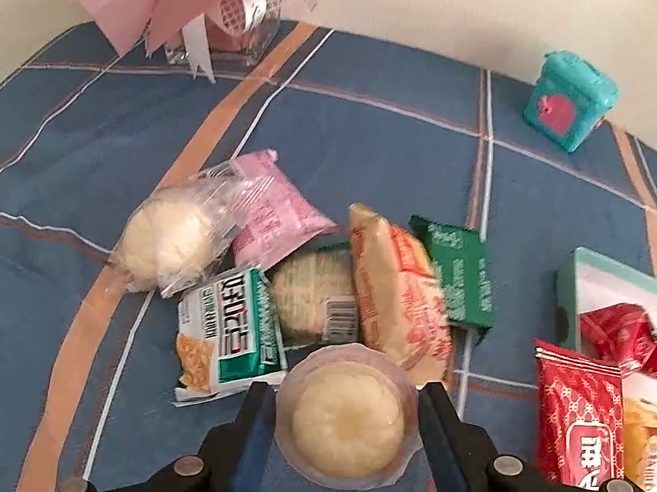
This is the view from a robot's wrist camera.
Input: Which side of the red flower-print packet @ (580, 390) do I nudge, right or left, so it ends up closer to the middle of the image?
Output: right
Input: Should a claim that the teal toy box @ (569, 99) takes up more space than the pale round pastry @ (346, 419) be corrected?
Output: no
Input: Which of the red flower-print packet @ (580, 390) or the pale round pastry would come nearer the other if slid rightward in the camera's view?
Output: the pale round pastry
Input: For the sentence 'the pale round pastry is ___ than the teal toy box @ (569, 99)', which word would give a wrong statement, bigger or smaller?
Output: bigger
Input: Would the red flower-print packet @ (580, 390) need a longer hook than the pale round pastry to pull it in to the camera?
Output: yes
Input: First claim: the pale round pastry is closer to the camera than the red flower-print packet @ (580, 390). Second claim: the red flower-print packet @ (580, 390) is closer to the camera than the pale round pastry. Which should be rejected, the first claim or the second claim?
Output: the second claim
